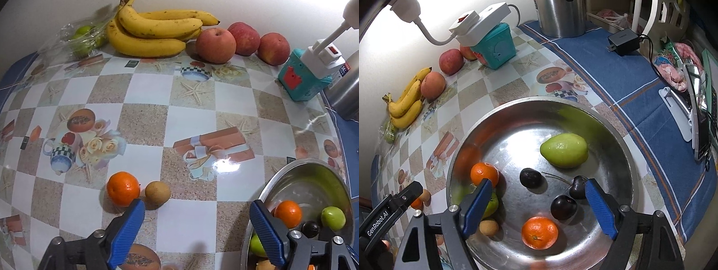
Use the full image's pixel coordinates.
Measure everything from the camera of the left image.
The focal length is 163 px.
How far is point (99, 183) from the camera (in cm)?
17.1
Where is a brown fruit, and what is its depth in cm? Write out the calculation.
Pixel: (157, 193)
Edge pixels: (145, 187), (169, 199)
Span in pixels = √((169 - 145)² + (199 - 187)²) = 27 px
Real span ≈ 2.6 cm
Depth = focal length · real span / span in pixels = 163 · 2.6 / 27 = 15.7 cm
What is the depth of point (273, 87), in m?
0.270
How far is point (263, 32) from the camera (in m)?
0.283
